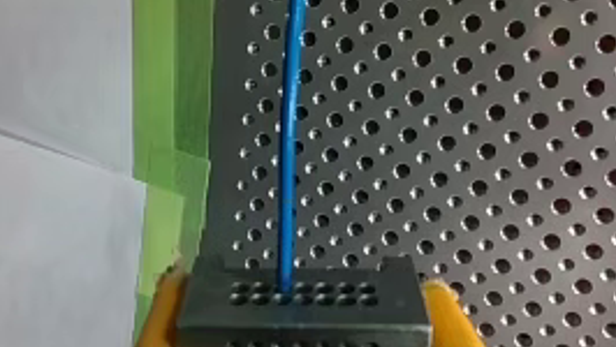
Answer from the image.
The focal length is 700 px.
Q1. Hey, which is nearer the camera, the perforated table at (612, 190) or point (63, 255)? Reply in plain English.
A1. It looks like the perforated table at (612, 190) is nearer.

Q2. Hey, which is nearer the camera, point (482, 91) or point (110, 19)? Reply in plain English.
A2. It looks like point (482, 91) is nearer.

Q3. Guess how far point (362, 146) is from the lens. Reply in plain English.
A3. About 37.3cm from the camera.

Q4. What distance is point (283, 5) from the camera at? Reply in plain English.
A4. The depth is 36.2cm.

Q5. Give the depth of point (248, 137) relative to the camera. Reply in plain English.
A5. It's 39.3cm away.

Q6. How far away does point (357, 200) sit from the point where this was shot? Reply in plain English.
A6. Its depth is about 38.5cm.

